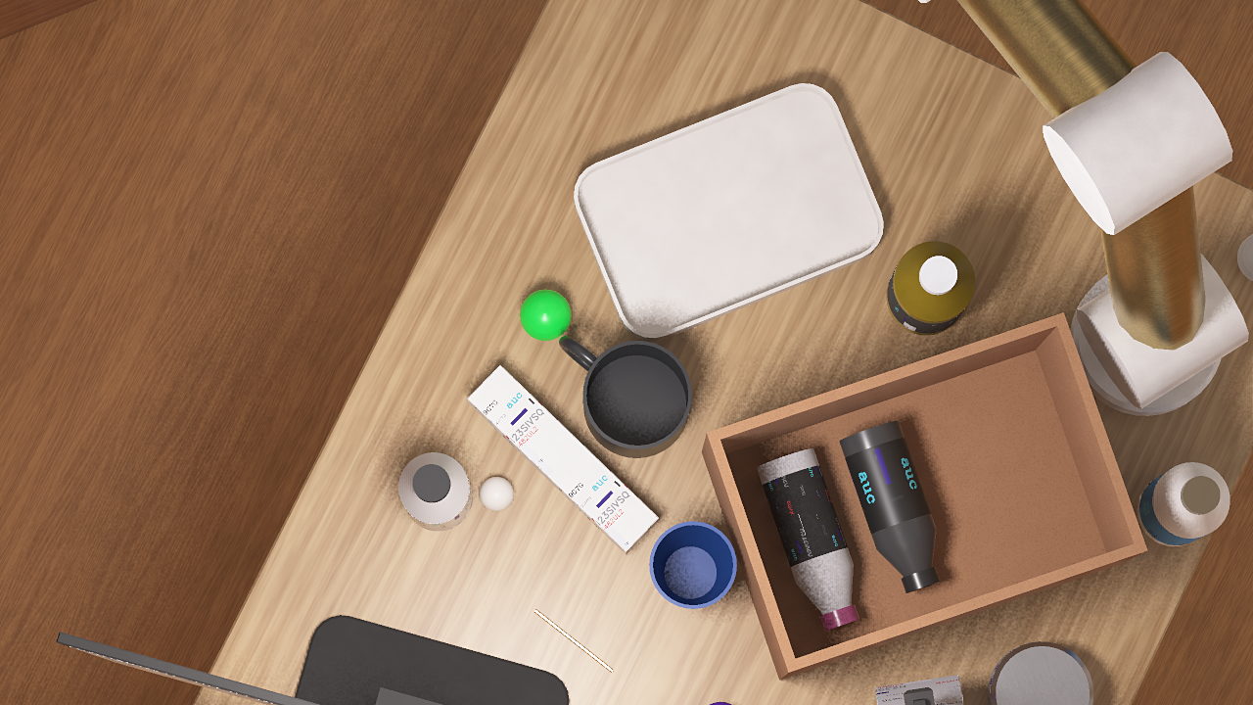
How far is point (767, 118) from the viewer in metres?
3.445

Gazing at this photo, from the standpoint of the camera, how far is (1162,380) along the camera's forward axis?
328.1 cm

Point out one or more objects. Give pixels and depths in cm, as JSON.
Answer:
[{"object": "bottle", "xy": [930, 288], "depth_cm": 329.4}]

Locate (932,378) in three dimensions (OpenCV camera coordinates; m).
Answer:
(0.250, 0.021, 3.354)

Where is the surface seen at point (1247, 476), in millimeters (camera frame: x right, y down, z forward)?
(618, 123, 4082)

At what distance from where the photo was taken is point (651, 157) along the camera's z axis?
3.440 metres

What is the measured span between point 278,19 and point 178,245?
0.250m

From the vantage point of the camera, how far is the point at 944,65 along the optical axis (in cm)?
345.4

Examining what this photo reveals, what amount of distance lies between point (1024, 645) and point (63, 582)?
1.127 m

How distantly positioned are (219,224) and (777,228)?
85.8 cm

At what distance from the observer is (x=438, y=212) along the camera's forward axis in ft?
13.478

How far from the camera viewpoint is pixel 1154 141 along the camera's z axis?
295.8 centimetres

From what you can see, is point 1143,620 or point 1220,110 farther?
point 1220,110

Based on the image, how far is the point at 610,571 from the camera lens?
340.3 centimetres

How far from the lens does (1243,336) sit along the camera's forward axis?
129.59 inches

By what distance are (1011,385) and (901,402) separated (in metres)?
0.094

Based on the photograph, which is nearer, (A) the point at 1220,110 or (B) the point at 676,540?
(B) the point at 676,540
